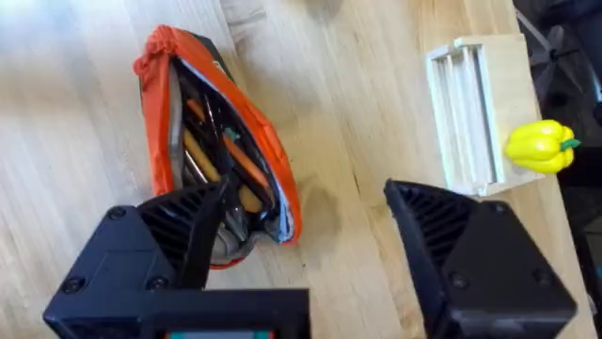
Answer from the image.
Between the yellow toy pepper near (540, 147) and the spot at pixel (315, 100), the distance is 253 millimeters.
The distance from the camera to the yellow toy pepper near (540, 147) is 375 millimeters.
The scene depth at the spot at pixel (442, 146) is 458 millimeters.
Seen from the camera, the spot at pixel (21, 32) lies at a depth of 319 millimeters.
